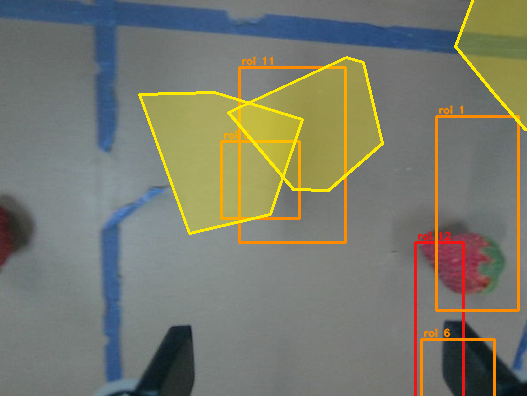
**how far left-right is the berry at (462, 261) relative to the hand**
7.3cm to the right

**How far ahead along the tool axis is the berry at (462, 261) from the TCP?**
4.1cm

